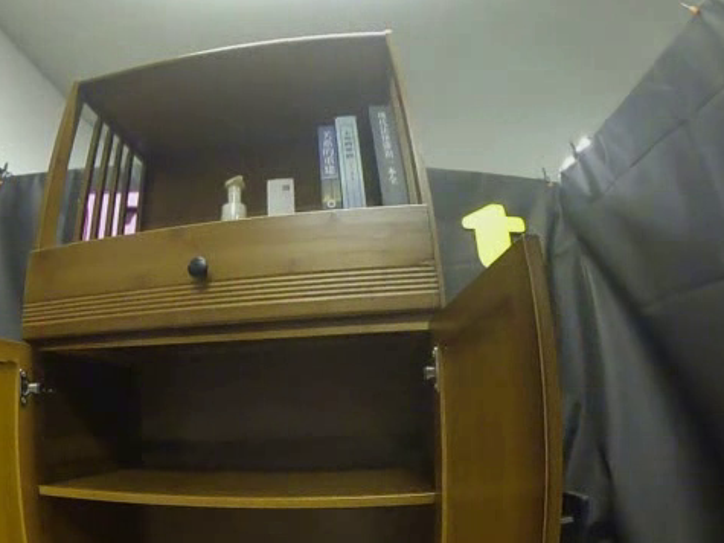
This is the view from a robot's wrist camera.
distance the spot at pixel (80, 70) to the shoe cabinet at (241, 412) = 2.028 m
the shoe cabinet at (241, 412)/the spot at pixel (429, 5) closer to camera = The shoe cabinet at (241, 412)
distance from camera to the spot at pixel (522, 109) = 1.972 m
farther one between the spot at pixel (17, 282) and the spot at pixel (386, 331) = The spot at pixel (17, 282)
3D dist the spot at pixel (429, 5) to the spot at pixel (17, 282) = 1.863 m
